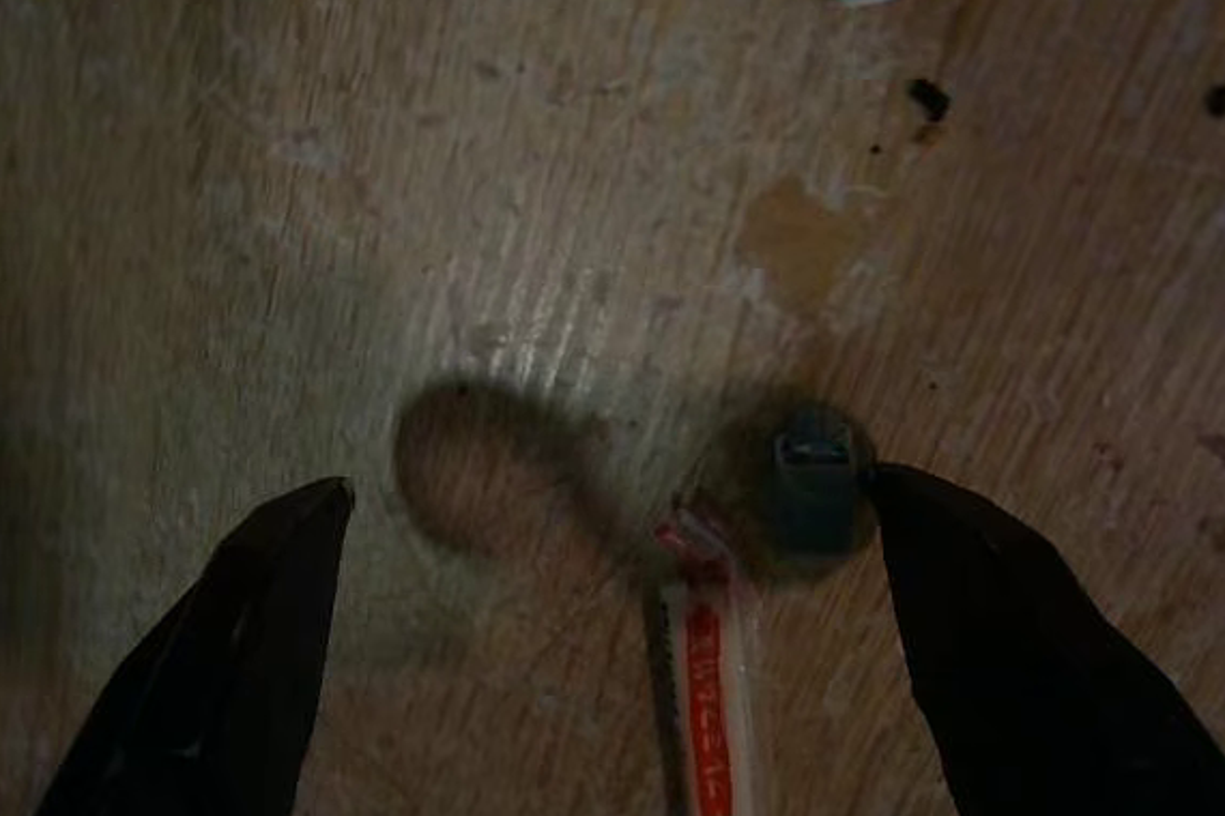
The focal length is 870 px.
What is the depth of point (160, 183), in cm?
11.8
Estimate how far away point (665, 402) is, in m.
0.12
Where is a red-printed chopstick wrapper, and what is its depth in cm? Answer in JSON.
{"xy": [703, 625], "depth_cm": 12.2}
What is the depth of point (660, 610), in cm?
12.7
